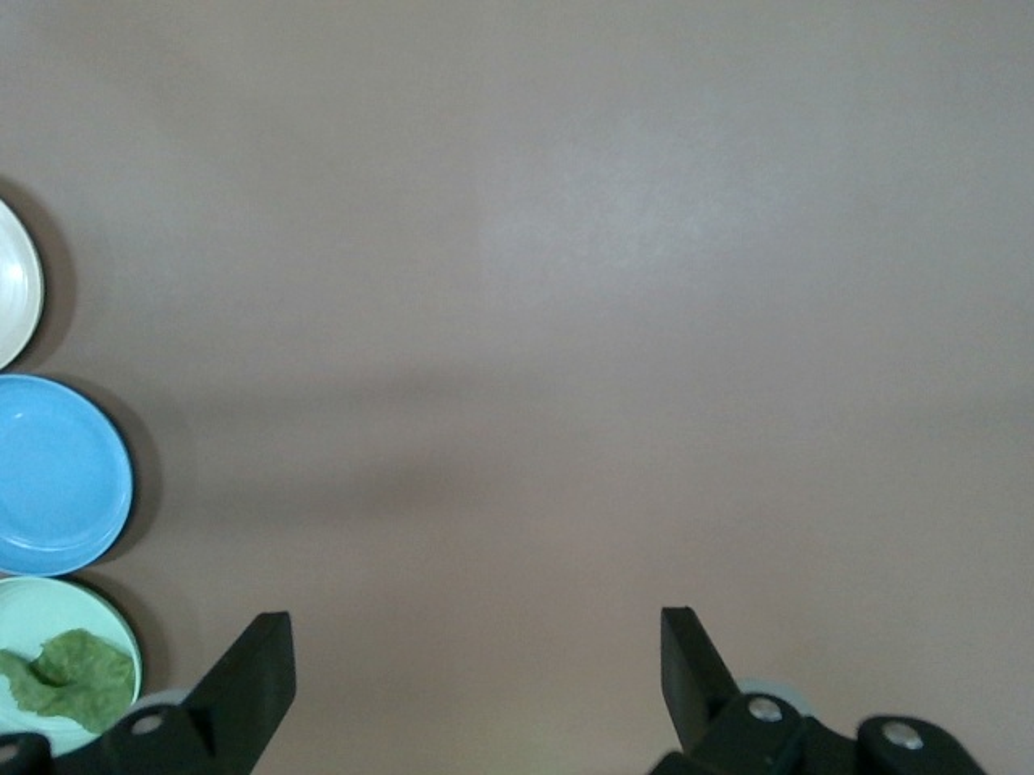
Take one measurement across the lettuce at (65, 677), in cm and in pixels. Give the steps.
Actual span ≈ 9.8 cm
Edge pixels: (52, 718), (83, 628)
Span in the image = √((83 − 52)² + (718 − 628)²) = 95 px
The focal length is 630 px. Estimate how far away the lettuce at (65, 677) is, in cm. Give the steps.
Distance from the camera = focal length × actual span / span in the image = 630 × 9.8 / 95 = 65.0 cm
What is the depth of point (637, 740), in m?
0.657
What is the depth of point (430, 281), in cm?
58.1
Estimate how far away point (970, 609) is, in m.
0.632
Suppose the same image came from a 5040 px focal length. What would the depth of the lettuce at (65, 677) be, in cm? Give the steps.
Distance from the camera = focal length × actual span / span in the image = 5040 × 9.8 / 95 = 519.9 cm
